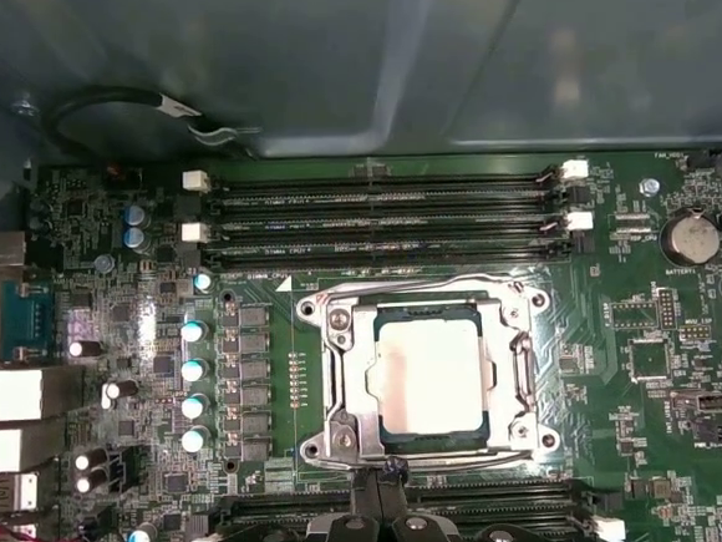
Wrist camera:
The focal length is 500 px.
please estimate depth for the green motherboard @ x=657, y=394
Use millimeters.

204 millimeters

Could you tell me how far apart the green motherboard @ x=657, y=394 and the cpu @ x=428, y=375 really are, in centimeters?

9.8 centimeters

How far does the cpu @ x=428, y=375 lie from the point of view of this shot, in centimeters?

19.2 centimeters

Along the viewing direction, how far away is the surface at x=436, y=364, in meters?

0.192 meters

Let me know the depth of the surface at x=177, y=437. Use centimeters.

19.1 centimeters

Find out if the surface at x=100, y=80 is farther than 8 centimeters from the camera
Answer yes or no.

yes

